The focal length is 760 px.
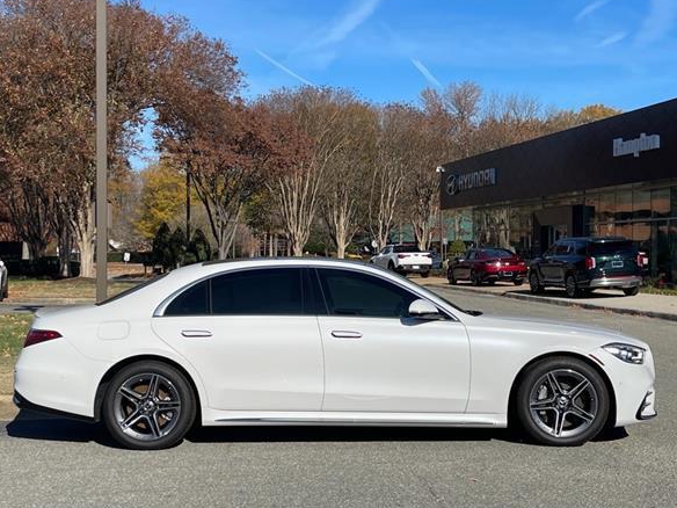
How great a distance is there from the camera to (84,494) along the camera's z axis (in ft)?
16.6

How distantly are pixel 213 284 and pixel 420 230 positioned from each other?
49.6m

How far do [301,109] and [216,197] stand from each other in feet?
30.6

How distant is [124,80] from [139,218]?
48.5 m

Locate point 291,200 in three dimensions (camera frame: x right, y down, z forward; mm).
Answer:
(-3024, -3470, 49052)

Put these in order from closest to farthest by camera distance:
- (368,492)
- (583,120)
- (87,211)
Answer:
1. (368,492)
2. (87,211)
3. (583,120)

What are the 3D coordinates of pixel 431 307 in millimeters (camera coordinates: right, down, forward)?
(754, 436, 6174)

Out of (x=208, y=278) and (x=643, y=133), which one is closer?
(x=208, y=278)

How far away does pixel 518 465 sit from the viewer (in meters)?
5.73

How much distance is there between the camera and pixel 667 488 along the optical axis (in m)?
5.25

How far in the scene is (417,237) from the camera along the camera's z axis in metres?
56.1

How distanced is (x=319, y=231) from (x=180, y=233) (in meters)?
22.4

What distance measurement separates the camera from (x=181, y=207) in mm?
68813

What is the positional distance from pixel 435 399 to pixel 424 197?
157 ft

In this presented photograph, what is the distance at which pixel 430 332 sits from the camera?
614 centimetres

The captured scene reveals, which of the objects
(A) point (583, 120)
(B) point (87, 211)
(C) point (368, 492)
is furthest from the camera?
(A) point (583, 120)

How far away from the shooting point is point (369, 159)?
50663mm

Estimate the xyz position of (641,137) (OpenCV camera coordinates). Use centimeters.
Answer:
(1050, -404, 2664)

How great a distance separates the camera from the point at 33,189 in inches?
1473

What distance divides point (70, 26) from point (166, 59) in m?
3.79

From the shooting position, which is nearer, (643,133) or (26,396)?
(26,396)

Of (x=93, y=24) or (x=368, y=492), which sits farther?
(x=93, y=24)

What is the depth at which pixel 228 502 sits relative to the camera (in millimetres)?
4927
